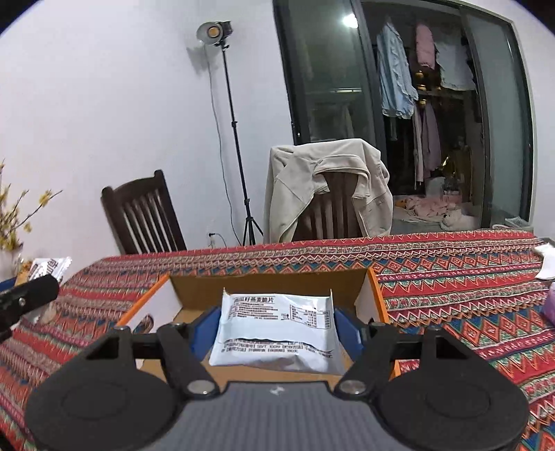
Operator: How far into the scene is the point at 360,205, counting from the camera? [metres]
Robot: 1.085 metres.
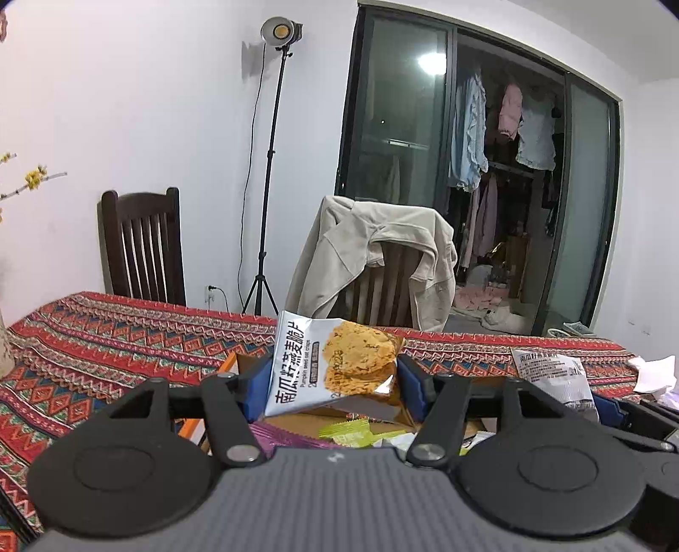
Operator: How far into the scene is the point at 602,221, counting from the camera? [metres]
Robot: 1.938 metres.
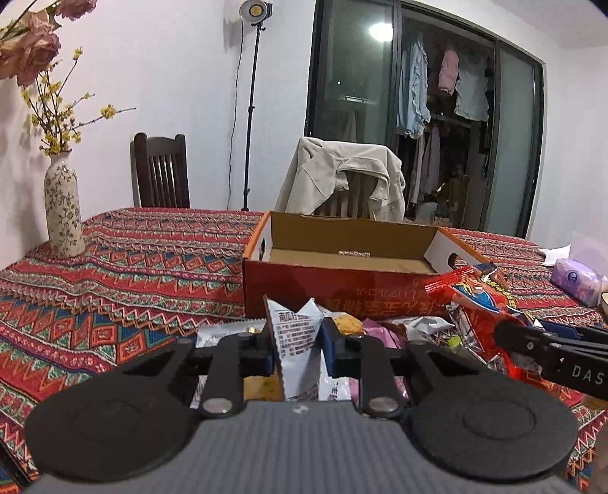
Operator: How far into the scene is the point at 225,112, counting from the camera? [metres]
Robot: 1.591 metres.
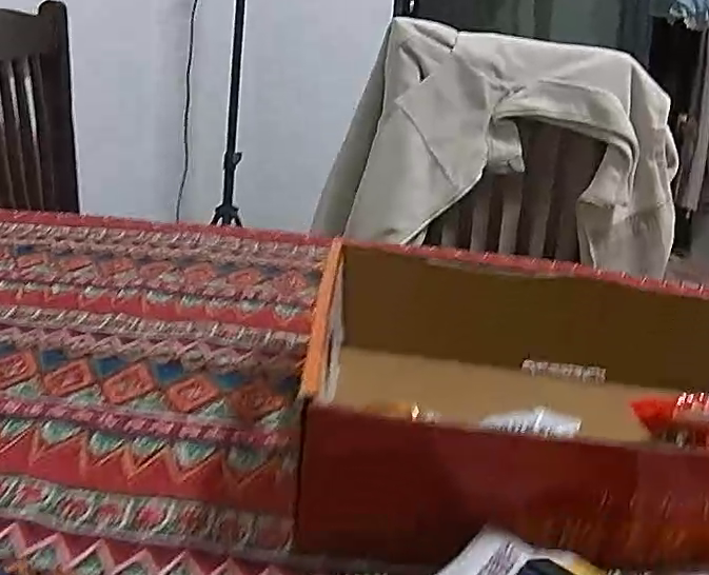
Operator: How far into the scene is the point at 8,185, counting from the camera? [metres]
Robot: 1.012 metres.
